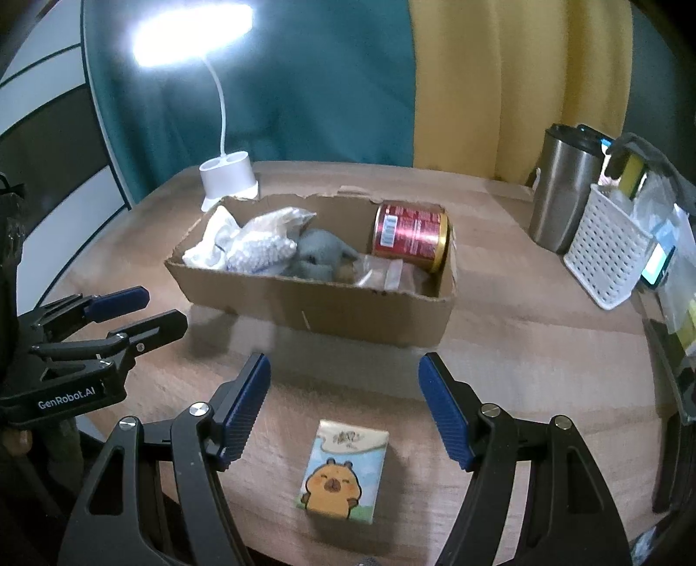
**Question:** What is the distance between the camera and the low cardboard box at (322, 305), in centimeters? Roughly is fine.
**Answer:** 20 cm.

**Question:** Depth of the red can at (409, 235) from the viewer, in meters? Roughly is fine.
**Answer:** 0.22 m.

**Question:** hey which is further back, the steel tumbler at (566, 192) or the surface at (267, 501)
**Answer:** The steel tumbler at (566, 192).

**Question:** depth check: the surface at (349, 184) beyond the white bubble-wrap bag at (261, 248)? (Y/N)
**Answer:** Y.

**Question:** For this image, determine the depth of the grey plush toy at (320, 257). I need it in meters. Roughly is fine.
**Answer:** 0.24 m.

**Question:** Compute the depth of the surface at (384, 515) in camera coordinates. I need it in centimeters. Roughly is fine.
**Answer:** 13 cm.

